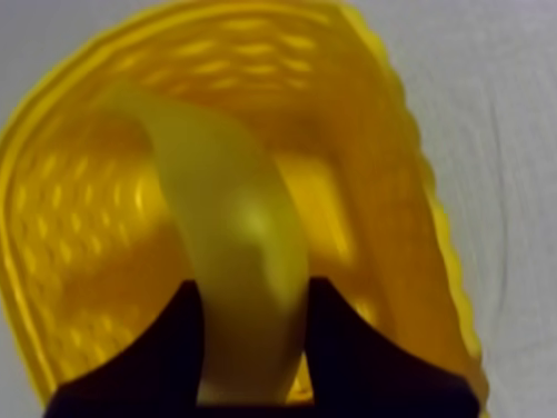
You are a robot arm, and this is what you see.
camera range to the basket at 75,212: 209 mm
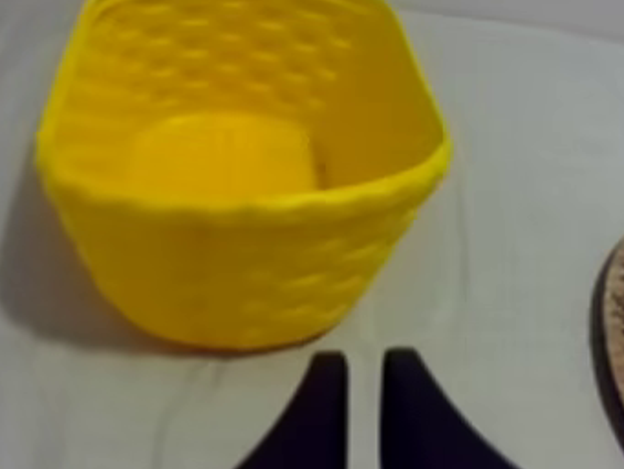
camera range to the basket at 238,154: 474 mm
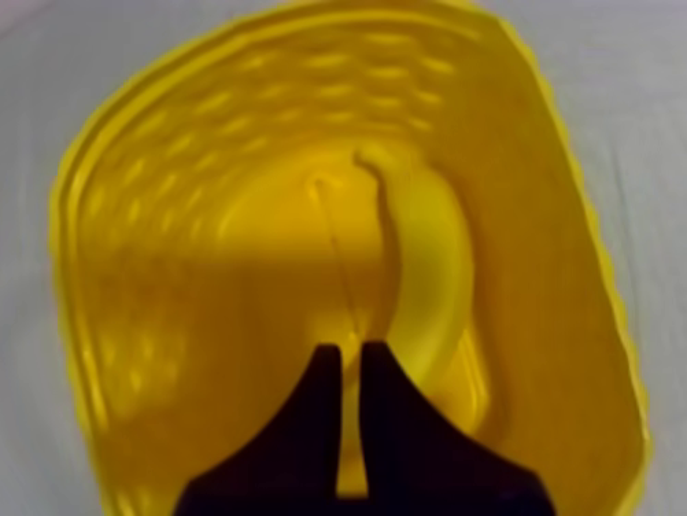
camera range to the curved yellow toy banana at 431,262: 241 mm
